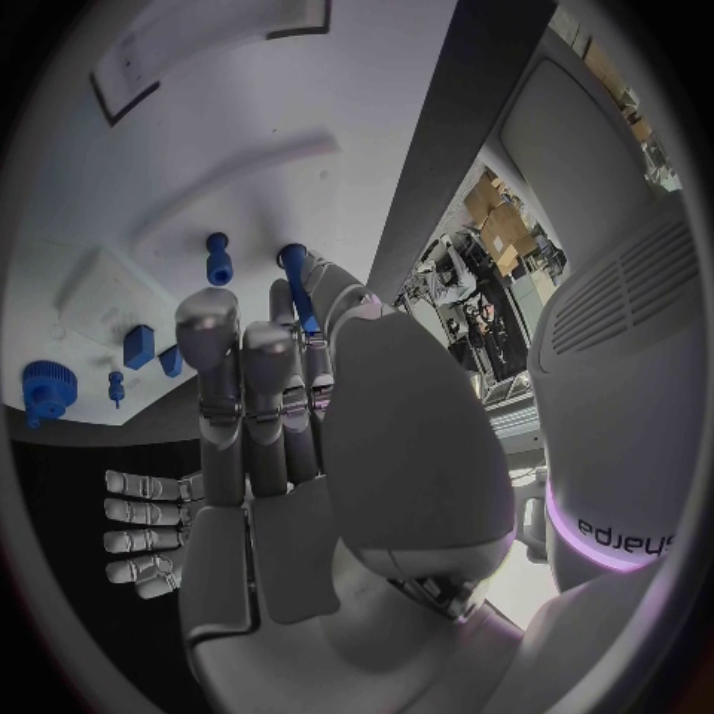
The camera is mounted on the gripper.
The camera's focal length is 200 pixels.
which nearer the slim blue peg seen at <292, 274> or the surface at <516, 213> = the slim blue peg seen at <292, 274>
the surface at <332, 198> depth value = 0.1 meters
the surface at <487, 304> distance from lens = 2.2 meters
the surface at <487, 304> to the slim blue peg seen at <292, 274> straight line = 2.7 meters
the surface at <484, 330> camera distance = 2.2 meters
deeper of the surface at <341, 219> and the surface at <519, 368> = the surface at <519, 368>
